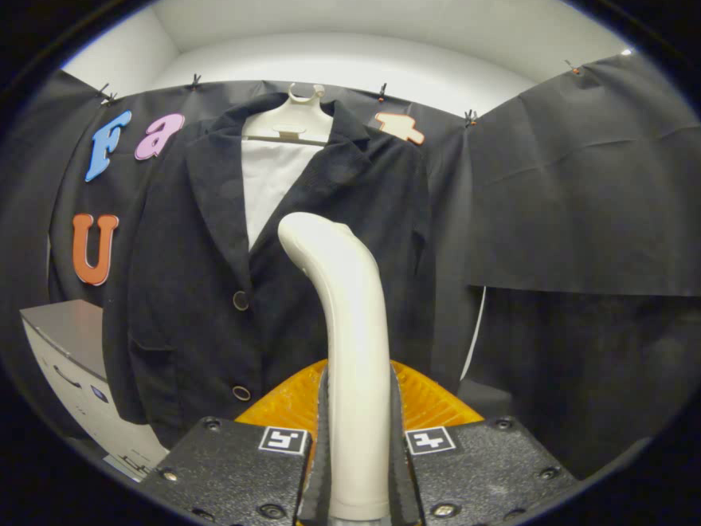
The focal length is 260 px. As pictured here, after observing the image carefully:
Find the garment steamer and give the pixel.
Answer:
[345, 320]

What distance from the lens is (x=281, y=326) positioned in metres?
0.26

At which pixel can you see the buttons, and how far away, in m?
(239, 300), 0.247 m

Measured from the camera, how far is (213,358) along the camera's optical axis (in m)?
0.23

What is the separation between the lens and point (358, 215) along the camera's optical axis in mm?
288

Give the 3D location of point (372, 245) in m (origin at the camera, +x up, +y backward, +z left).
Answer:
(0.023, -0.285, -0.024)

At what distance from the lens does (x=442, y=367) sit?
787mm

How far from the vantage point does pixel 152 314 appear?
8.89 inches

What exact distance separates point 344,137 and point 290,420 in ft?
1.09

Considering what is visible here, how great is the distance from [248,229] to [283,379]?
0.19 metres

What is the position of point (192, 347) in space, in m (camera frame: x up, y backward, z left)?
(-0.108, -0.231, 0.177)

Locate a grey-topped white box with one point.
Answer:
(78,368)

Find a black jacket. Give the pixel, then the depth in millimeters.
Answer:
[197, 288], 243 millimeters

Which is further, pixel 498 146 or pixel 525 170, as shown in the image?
pixel 498 146

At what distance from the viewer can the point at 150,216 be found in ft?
0.80

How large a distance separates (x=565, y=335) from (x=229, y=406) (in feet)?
2.29

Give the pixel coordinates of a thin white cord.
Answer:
[475, 336]

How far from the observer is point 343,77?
0.79m

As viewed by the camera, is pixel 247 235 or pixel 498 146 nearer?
pixel 247 235

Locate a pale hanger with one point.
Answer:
(293, 121)

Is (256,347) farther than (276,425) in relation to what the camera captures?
Yes

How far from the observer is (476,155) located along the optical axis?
0.77 m

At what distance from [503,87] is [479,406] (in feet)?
6.10
